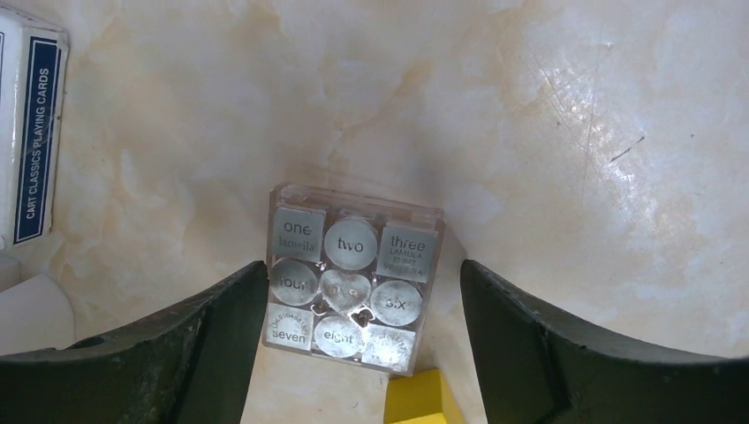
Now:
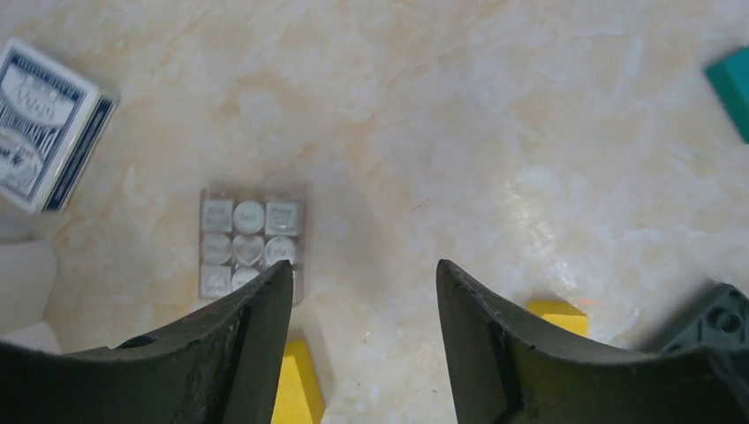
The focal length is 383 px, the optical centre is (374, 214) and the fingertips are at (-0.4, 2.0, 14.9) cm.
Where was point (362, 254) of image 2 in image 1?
[523, 242]
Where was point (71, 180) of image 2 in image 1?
[42, 186]
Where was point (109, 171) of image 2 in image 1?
[93, 162]
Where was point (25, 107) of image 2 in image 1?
out of view
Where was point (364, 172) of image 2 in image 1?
[517, 105]
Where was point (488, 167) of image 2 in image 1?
out of view
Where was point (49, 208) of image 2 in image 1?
[25, 233]
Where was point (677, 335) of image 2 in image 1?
out of view
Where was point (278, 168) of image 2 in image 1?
[364, 119]
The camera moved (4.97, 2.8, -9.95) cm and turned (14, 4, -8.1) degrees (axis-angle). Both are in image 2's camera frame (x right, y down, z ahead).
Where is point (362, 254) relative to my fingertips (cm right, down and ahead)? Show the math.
Same point in image 1: (523, 242)
Lens distortion: small
Without the rotation = (523, 242) rotated by (-14, -4, 8.1) degrees = (488, 358)
Shift in x = 488 - 362 = 126 px
Pixels from centre = 488 - 374 = 114 px
Depth = (focal length * move right - pixels from centre * move ahead) / shift = (383 * 4.97 - 114 * (-9.95)) / 126 = (1903.51 - (-1134.3)) / 126 = 3037.81 / 126 = 24.1 cm
Right of the camera = (x - centre x) * depth / focal length = (362 - 374) * 24.1 / 383 = -0.8 cm
Down from the camera = (y - centre y) * depth / focal length = (254 - 214) * 24.1 / 383 = 2.5 cm
Offset = (right, down, depth) - fingertips = (-0.8, 2.5, 24.1) - (-0.4, 2.0, 14.9) = (-0.4, 0.5, 9.2) cm
If I closed now, would that point be between the fingertips? no
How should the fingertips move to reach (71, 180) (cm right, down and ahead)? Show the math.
Same point in image 1: (42, 186)
Lens distortion: small
Without the rotation = (42, 186) rotated by (-14, -4, 8.1) degrees = (-6, 229)
Shift in x = -6 - 71 = -77 px
Pixels from centre = -6 - 374 = -380 px
Depth = (focal length * move right - pixels from centre * move ahead) / shift = (383 * 4.97 - (-380) * (-9.95)) / (-77) = (1903.51 - 3781) / (-77) = -1877.49 / (-77) = 24.4 cm
Right of the camera ≈ -19.6 cm
Down from the camera ≈ -2.2 cm
Offset = (right, down, depth) - fingertips = (-19.6, -2.2, 24.4) - (-0.4, 2.0, 14.9) = (-19.2, -4.2, 9.5) cm
If I closed now, would that point be between the fingertips? no
